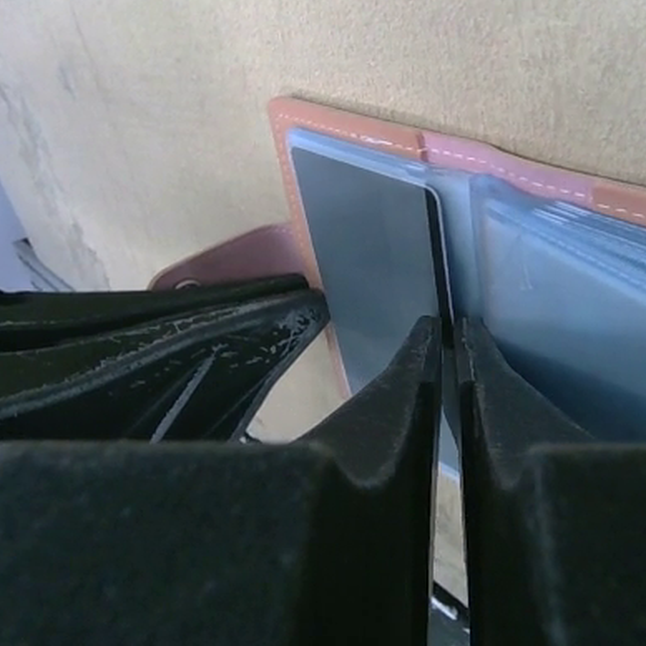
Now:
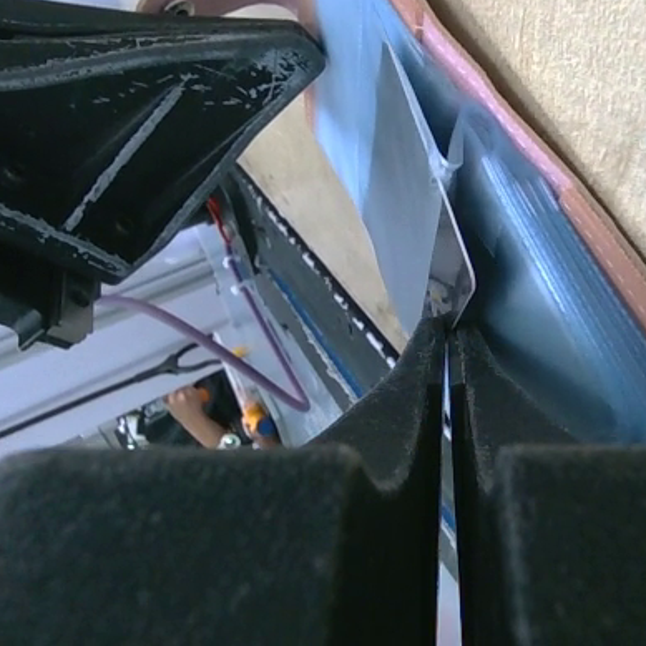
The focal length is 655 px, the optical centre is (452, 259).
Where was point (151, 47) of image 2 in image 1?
[190, 329]
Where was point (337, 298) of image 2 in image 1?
hidden
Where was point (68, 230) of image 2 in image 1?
hidden
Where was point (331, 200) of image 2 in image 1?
hidden
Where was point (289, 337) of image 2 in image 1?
hidden
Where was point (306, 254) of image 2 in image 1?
hidden
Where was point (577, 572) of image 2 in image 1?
on the gripper
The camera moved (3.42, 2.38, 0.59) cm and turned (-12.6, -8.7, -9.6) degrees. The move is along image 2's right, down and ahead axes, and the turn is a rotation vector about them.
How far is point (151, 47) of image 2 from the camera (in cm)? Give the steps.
Match in image 1: (190, 329)
Lens distortion: small
With the camera's turn undone = (190, 329) rotated by (12.6, 8.7, 9.6) degrees = (302, 150)
Disparity in x = 302 − 151 = 151 px
Pixels from centre = 302 − 452 = -150 px
Depth = (focal length × move right − pixels from centre × move ahead) / disparity = (655 × 3.42 − (-150) × 0.59) / 151 = (2240.1 − (-88.5)) / 151 = 2328.6 / 151 = 15.4 cm
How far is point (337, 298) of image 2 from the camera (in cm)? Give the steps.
Match in image 1: hidden, so can't triangulate
Estimated depth ≈ 30.2 cm
